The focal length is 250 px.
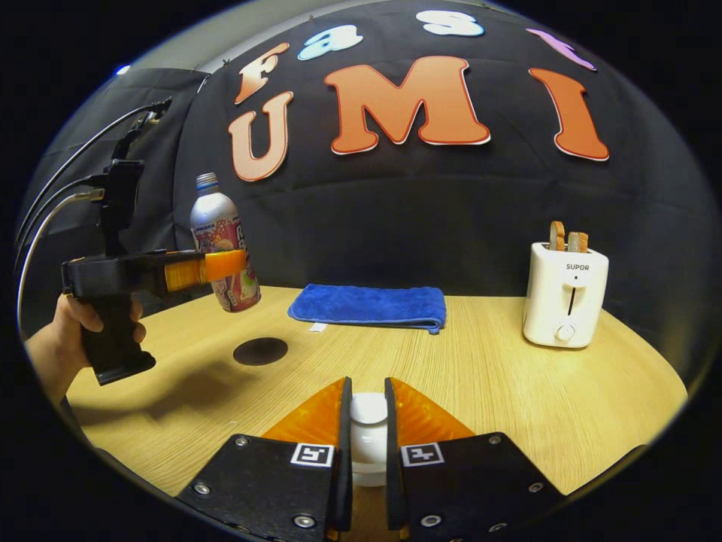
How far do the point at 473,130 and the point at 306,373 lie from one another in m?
0.613

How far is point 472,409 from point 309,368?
0.763 ft

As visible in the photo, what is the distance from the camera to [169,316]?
0.570 metres

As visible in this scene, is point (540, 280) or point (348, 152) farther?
point (348, 152)

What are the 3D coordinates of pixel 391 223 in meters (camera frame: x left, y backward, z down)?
(-0.073, -0.562, -0.130)

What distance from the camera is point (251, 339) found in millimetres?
423

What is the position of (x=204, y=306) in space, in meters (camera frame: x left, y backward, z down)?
(0.499, -0.639, 0.125)

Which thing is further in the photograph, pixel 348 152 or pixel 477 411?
pixel 348 152

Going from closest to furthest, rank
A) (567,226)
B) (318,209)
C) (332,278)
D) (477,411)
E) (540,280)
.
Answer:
(477,411) → (540,280) → (567,226) → (318,209) → (332,278)

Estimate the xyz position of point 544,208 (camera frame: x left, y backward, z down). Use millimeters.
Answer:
(-398, -395, -160)

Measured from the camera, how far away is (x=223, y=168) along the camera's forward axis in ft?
2.347

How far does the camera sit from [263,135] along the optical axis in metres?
0.609

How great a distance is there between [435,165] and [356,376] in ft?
1.610

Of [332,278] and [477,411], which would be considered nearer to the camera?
[477,411]

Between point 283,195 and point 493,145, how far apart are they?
57.9 centimetres

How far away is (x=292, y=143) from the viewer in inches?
22.94

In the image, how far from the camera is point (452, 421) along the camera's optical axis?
0.284 ft

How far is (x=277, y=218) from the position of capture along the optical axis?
0.691 meters

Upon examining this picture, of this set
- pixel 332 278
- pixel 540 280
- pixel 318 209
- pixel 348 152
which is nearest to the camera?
pixel 540 280

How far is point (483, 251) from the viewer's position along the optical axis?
496mm

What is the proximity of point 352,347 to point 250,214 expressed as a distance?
2.029 feet

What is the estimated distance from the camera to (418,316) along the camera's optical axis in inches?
17.51

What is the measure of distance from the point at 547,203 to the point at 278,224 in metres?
0.726
